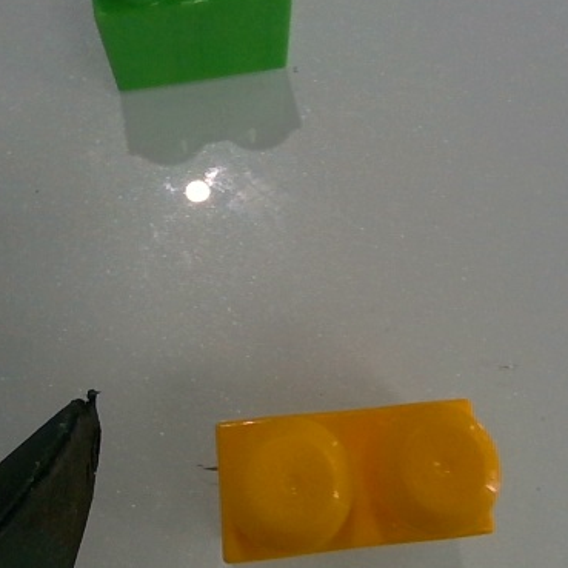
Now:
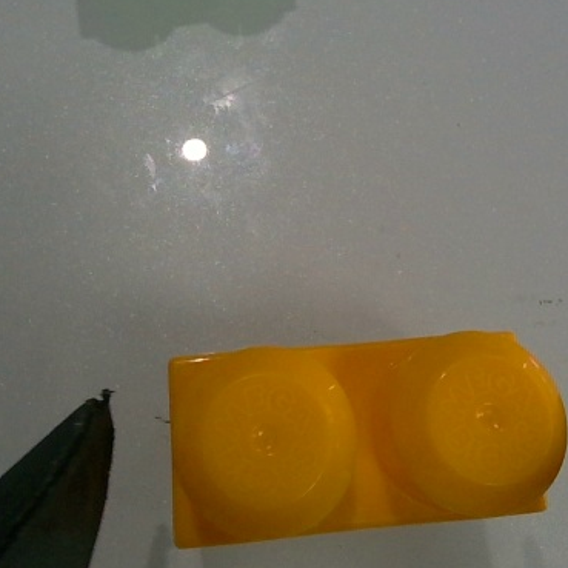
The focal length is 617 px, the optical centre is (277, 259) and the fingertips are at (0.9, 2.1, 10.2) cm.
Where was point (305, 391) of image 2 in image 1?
[317, 448]
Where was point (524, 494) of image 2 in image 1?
[471, 520]
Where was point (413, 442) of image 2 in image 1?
[392, 483]
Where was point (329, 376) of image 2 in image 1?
[333, 436]
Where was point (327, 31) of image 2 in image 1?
[325, 145]
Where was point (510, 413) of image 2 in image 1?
[457, 462]
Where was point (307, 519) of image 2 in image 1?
[319, 539]
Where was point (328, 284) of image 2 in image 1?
[331, 353]
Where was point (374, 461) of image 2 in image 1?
[367, 496]
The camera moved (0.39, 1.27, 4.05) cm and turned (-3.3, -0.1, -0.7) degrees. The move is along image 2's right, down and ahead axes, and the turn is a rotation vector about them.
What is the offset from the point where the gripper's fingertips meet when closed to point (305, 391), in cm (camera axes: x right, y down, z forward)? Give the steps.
Match in image 1: (317, 448)
Lens distortion: small
Corrected for the turn = (317, 448) rotated by (3.3, 0.1, 0.7) degrees = (315, 410)
Parallax in y = 410 - 391 = 19 px
Pixels from centre = 410 - 259 = 151 px
Depth = (focal length · move down - pixels from centre · move ahead) / parallax = (617 · 1.27 - 151 · 4.05) / 19 = (783.59 - 611.55) / 19 = 172.04 / 19 = 9.1 cm
Right of the camera = (x - centre x) · depth / focal length = (305 - 277) · 9.1 / 617 = 0.4 cm
Down from the camera = (y - centre y) · depth / focal length = (391 - 259) · 9.1 / 617 = 1.9 cm
Offset = (right, down, depth) - fingertips = (0.4, 1.9, 9.1) - (0.9, 2.1, 10.2) = (-0.5, -0.2, -1.1) cm
Between the fingers? yes
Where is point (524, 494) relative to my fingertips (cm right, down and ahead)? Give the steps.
Match in image 1: (471, 520)
Lens distortion: small
Corrected for the turn = (471, 520) rotated by (3.3, 0.1, 0.7) degrees = (465, 481)
Parallax in x = 465 - 524 = -59 px
Pixels from centre = 465 - 277 = 188 px
Depth = (focal length · move right - pixels from centre · move ahead) / parallax = (617 · 0.39 - 188 · 4.05) / (-59) = (240.63 - 761.4) / (-59) = -520.77 / (-59) = 8.8 cm
Right of the camera = (x - centre x) · depth / focal length = (524 - 277) · 8.8 / 617 = 3.5 cm
Down from the camera = (y - centre y) · depth / focal length = (494 - 259) · 8.8 / 617 = 3.4 cm
Offset = (right, down, depth) - fingertips = (3.5, 3.4, 8.8) - (0.9, 2.1, 10.2) = (2.6, 1.3, -1.4) cm
Between the fingers? maybe
